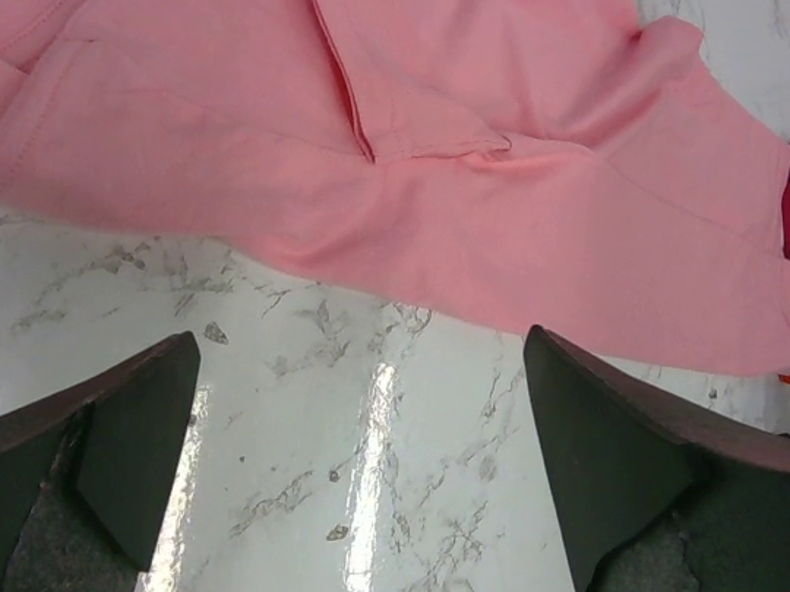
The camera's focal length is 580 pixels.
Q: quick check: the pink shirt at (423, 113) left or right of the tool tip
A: right
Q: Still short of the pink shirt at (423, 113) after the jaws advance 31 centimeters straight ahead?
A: No
